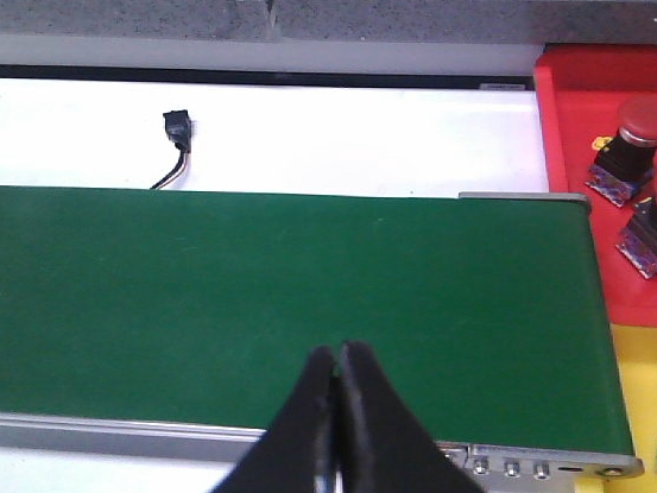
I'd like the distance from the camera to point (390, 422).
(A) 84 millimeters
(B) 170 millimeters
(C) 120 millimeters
A

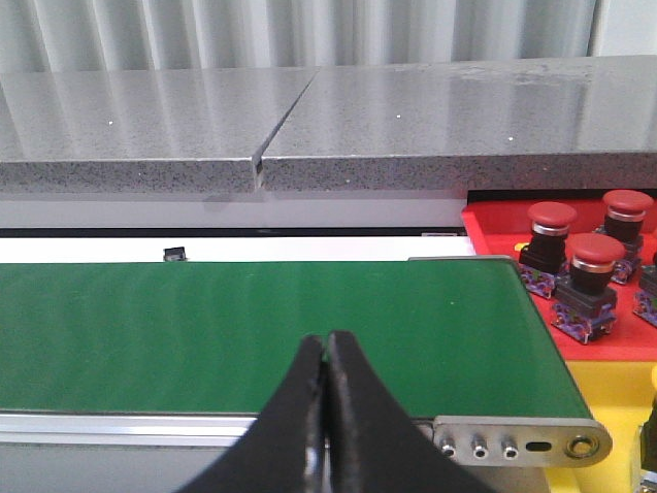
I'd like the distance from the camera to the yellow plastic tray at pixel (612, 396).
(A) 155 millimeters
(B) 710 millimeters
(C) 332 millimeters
C

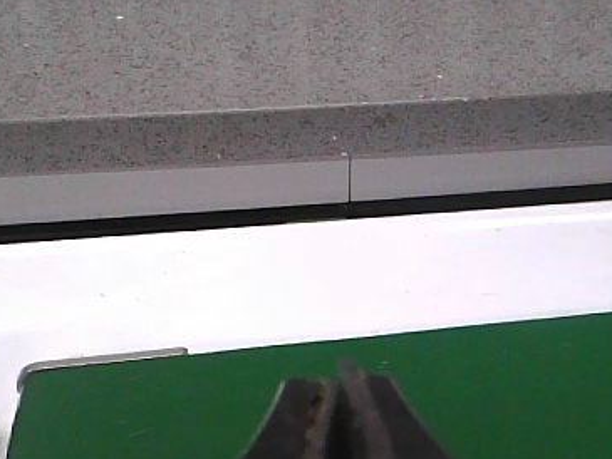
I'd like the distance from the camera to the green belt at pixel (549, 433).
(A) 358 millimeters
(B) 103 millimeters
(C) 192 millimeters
A

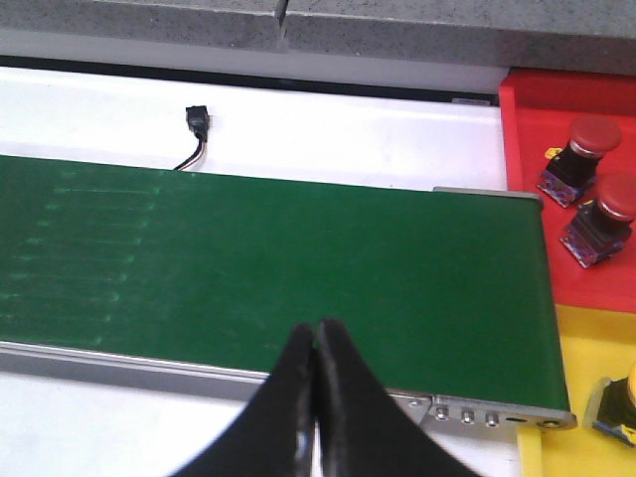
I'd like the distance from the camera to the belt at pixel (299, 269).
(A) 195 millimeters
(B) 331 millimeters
B

